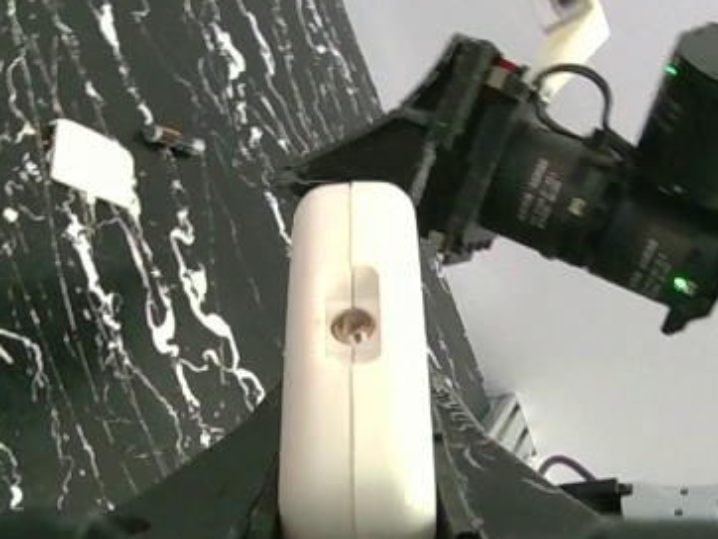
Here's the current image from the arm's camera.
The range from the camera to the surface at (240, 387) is 0.455 m.
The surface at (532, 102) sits 0.361 m from the camera.
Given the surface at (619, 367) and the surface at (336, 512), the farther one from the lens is the surface at (619, 367).
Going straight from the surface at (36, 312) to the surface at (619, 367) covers 0.653 m.
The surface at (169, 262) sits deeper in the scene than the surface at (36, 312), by 0.089 m.
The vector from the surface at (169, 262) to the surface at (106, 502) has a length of 0.140 m.
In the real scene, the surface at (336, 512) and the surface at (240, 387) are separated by 0.385 m, point to point.
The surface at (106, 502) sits 0.345 m from the camera.
